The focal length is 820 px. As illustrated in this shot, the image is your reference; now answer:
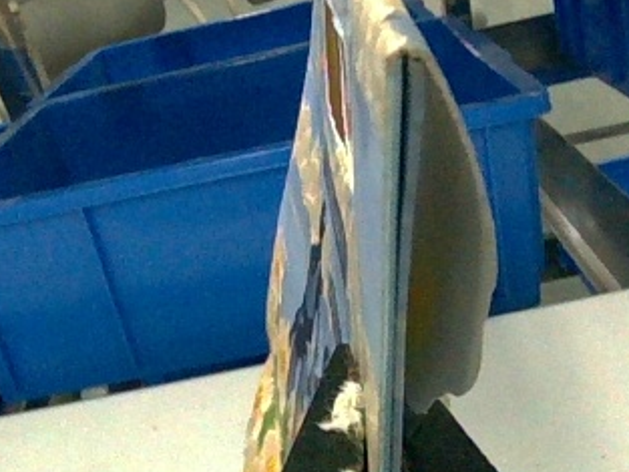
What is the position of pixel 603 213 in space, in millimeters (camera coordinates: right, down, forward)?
(242, -19, 683)

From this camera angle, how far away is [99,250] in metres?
0.589

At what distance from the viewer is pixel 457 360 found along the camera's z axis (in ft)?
0.309

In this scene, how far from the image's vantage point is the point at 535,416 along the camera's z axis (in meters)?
0.480

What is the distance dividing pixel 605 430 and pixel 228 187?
28.7cm

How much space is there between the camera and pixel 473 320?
96 millimetres

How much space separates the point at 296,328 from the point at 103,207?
44.3 cm

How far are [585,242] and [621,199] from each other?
0.111 metres

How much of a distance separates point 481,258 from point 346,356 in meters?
0.019

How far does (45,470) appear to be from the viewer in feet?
1.723

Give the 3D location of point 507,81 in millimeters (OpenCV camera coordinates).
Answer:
(141, -114, 589)

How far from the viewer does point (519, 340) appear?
527 millimetres

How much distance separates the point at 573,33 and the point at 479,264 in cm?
110.6

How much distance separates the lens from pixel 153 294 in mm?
610

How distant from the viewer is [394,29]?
0.232 ft

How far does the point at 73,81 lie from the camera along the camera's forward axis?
1.042 meters

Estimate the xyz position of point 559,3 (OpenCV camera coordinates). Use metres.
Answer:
(0.344, -0.329, 1.128)
